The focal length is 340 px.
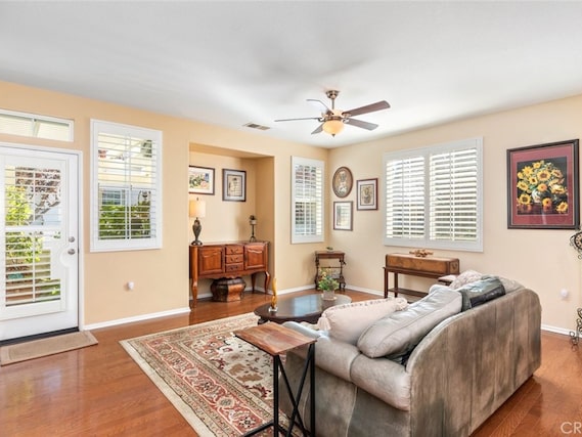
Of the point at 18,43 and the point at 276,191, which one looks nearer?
the point at 18,43

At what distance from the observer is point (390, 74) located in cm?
325

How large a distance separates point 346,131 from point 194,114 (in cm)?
230

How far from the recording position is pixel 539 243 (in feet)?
13.2

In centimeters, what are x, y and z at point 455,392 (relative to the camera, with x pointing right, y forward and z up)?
(88, 177, -93)

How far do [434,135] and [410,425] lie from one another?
14.8ft

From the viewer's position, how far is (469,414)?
6.23 ft

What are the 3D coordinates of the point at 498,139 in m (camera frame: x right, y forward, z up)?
(2.75, 4.35, 1.04)

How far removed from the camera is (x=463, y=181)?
4.71 meters

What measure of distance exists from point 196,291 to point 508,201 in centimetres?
451

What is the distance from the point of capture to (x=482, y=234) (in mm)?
4518

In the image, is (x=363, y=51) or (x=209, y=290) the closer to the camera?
(x=363, y=51)

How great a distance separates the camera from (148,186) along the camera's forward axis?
4551mm

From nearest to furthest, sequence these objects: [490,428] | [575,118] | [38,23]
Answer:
[490,428] → [38,23] → [575,118]

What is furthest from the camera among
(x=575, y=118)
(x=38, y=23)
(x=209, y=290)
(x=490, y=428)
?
(x=209, y=290)

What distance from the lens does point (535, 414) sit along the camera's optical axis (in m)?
2.22

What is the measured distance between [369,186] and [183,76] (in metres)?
3.68

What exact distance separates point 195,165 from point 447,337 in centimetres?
487

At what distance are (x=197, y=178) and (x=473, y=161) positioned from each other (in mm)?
4243

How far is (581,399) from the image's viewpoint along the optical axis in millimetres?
2388

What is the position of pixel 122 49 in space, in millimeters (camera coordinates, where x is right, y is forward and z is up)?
(-1423, 2891, 1427)

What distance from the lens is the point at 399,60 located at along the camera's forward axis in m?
2.98

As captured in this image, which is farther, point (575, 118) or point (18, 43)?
point (575, 118)
